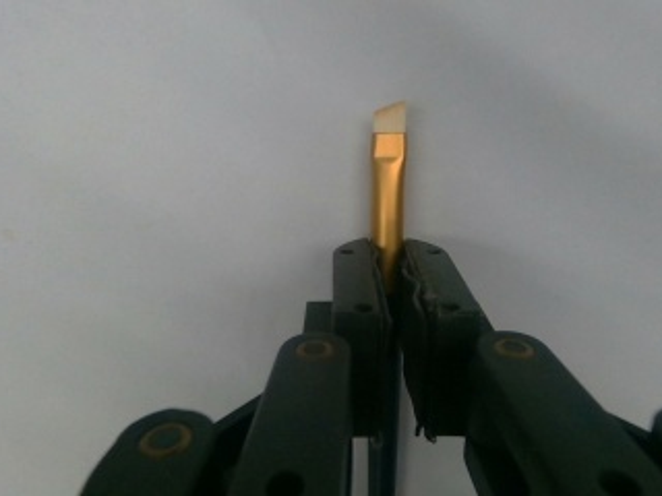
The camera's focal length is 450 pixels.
Measure how far the brush at (385, 191) and the spot at (418, 89) are from each other. Round it.
-> 1in.
Measure how far the spot at (85, 145) and the spot at (646, 333) are from each other.
a. 6in
b. 11in
-> a
Measure how far the spot at (71, 315) and the spot at (298, 240) are from each other.
a. 5in
b. 2in
-> b
Measure how far the spot at (356, 116) and the spot at (52, 224) are from each other.
a. 8in
b. 5in
c. 3in
-> c
What's the distance to the brush at (385, 191) from the camera position?
a. 9in
b. 4in
-> b
Report the depth value at the spot at (646, 333).
a. 46in
b. 4in
c. 21in
d. 9in
-> b
What's the z-distance of the spot at (356, 116) from the camera?
a. 9in
b. 4in
c. 18in
-> b
